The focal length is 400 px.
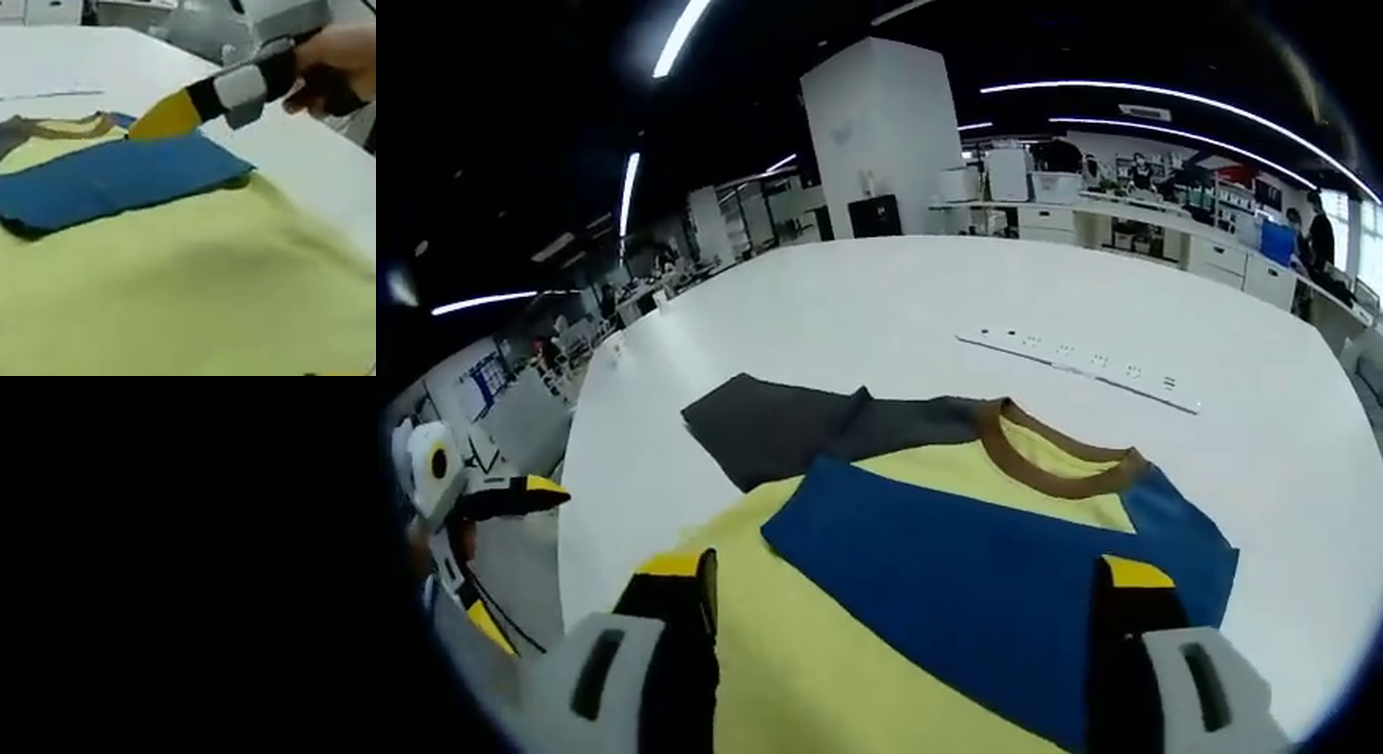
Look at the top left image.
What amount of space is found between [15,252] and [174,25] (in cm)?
296.2

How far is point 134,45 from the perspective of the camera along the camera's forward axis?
99.9cm

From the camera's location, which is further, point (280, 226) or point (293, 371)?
point (280, 226)

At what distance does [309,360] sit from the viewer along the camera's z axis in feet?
0.82

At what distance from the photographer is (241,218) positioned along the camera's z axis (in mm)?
379

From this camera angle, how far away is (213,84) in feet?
0.94

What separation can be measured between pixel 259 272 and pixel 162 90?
1.493 ft

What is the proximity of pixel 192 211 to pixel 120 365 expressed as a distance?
7.22 inches

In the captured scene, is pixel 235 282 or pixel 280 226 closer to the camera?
pixel 235 282

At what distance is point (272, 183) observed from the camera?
465mm

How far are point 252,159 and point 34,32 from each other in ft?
2.43

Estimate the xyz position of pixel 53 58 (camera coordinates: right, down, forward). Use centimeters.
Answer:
(-25.8, -26.5, 72.7)

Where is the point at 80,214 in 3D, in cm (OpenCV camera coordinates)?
(-8.5, 2.1, 30.4)

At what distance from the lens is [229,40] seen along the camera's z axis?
285.8cm

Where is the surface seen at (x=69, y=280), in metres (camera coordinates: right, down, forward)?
(-0.077, 0.062, 0.248)

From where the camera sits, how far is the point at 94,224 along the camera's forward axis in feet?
1.00

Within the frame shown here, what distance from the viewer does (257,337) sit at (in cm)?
25.5

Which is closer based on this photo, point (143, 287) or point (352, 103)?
point (143, 287)

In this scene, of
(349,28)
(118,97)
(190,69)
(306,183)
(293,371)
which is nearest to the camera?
(293,371)

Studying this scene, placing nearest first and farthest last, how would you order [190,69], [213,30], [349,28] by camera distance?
1. [349,28]
2. [190,69]
3. [213,30]

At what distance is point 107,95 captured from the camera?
0.59m

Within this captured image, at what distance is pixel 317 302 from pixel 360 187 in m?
0.31

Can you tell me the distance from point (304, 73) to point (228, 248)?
0.509 feet
